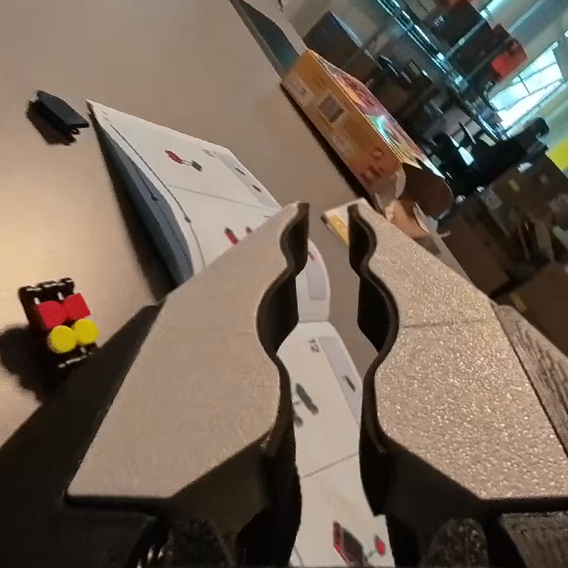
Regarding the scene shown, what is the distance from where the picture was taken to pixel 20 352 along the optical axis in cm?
16.1

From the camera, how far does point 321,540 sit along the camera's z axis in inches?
7.61

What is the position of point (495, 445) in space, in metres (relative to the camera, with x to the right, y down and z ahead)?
(0.029, 0.022, 0.069)

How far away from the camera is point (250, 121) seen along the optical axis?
1.310 ft

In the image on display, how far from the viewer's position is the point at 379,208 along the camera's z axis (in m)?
0.467

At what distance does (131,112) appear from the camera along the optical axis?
285 mm

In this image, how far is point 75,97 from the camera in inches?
10.12

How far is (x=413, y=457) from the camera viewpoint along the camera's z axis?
0.069 m

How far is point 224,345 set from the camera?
8.9 cm

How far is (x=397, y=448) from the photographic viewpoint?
0.232 feet
